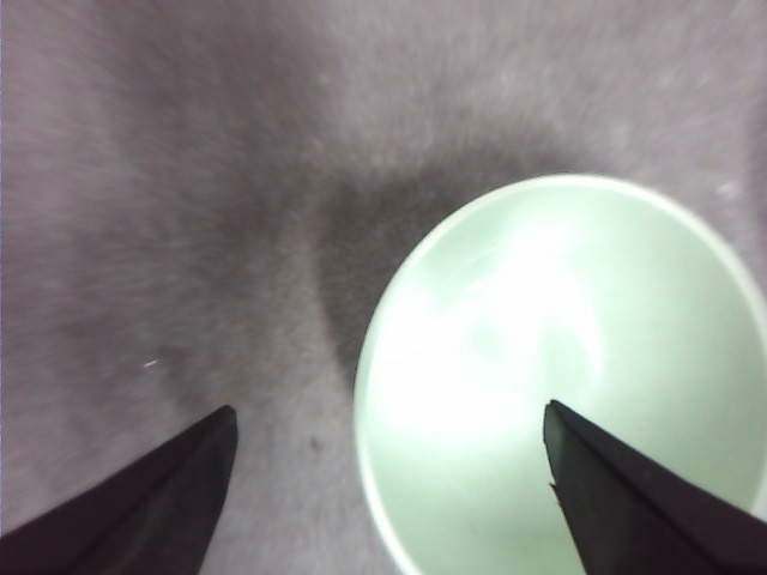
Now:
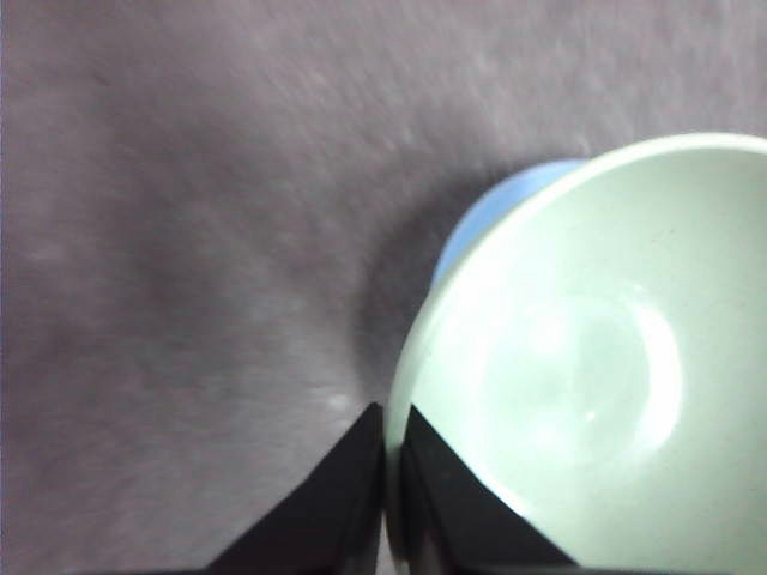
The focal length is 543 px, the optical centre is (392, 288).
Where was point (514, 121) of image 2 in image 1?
out of view
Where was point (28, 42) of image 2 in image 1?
out of view
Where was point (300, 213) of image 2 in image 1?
out of view
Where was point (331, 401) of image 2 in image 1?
[725, 183]
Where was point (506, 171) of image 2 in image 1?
out of view
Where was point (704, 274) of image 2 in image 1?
out of view
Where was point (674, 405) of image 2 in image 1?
out of view
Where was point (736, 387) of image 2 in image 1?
out of view
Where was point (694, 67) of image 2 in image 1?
out of view
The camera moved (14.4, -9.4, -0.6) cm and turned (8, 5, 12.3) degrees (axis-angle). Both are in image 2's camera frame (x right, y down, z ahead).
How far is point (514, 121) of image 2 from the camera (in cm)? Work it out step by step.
Match in image 1: out of view, so can't triangulate
Depth by eye ≈ 33.0 cm
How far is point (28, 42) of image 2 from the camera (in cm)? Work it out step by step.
Match in image 1: out of view, so can't triangulate
Depth by eye ≈ 26.5 cm
